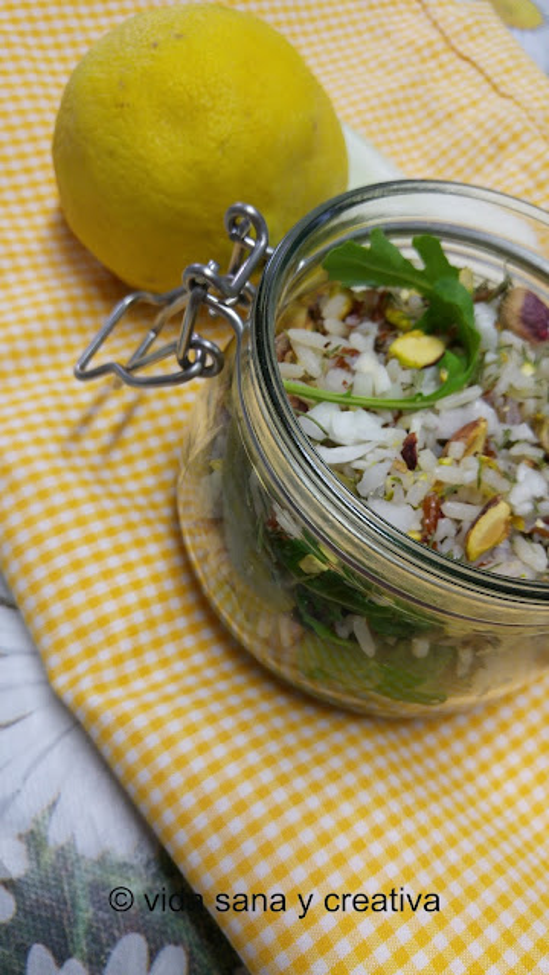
what depth is the herb garnish at
Round it. 31 cm.
Camera-to-pixel <156, 418> range? Round it. 35 cm.
Pixel <534, 803> vs pixel <292, 469>: how much deeper into the scene is the first? Round it. 5 cm.
Depth reading at the wire bail clasp? Round it. 30 cm.
